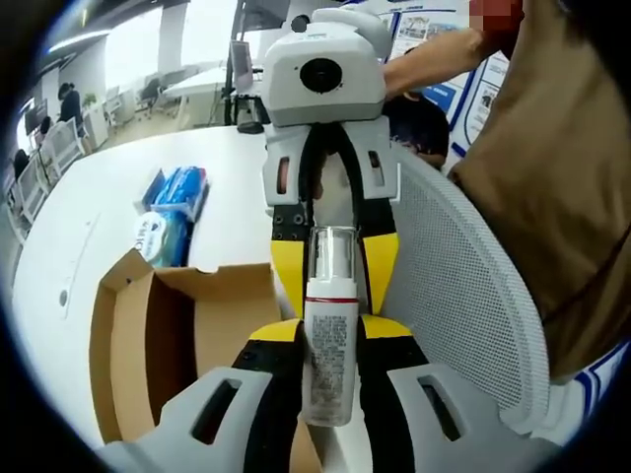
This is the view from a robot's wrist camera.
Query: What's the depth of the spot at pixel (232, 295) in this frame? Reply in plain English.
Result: 25.5 cm, roughly.
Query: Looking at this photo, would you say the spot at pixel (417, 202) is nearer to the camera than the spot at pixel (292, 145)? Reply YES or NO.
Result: NO
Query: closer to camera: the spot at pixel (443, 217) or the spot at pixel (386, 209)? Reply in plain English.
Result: Going with the spot at pixel (386, 209).
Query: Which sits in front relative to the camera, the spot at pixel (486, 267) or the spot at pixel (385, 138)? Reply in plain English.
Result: The spot at pixel (385, 138) is nearer.
